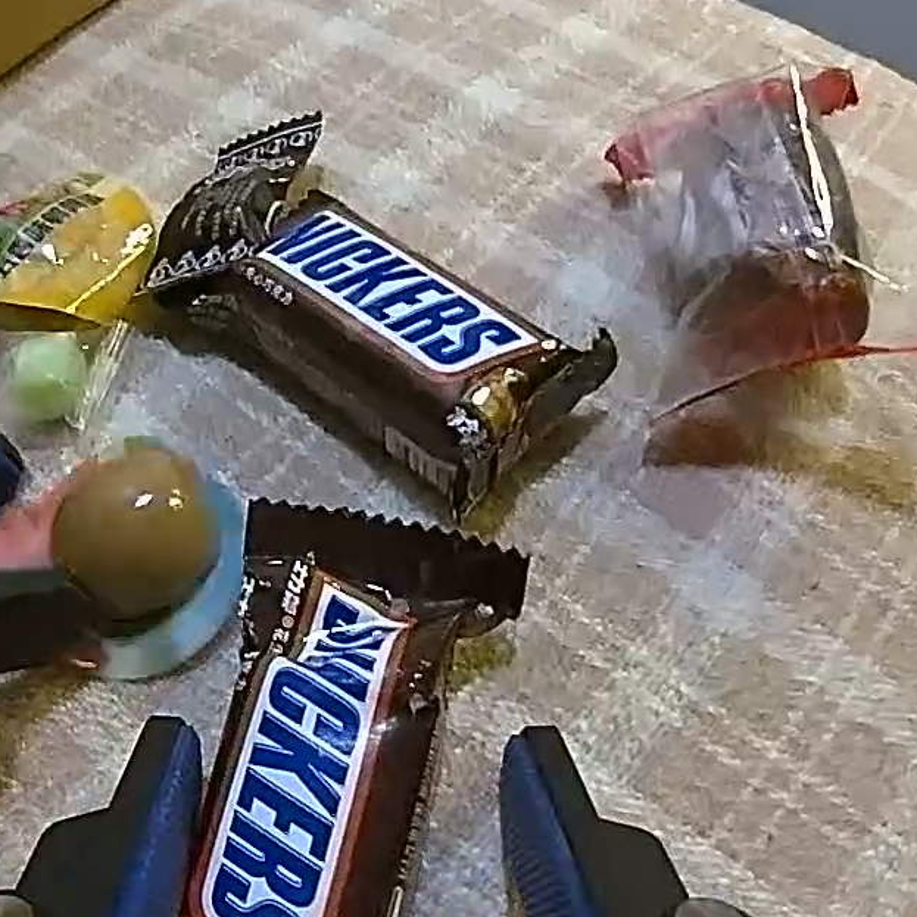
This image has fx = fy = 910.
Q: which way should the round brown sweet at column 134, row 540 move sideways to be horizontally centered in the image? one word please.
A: right
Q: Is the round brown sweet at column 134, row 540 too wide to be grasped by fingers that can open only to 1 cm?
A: yep
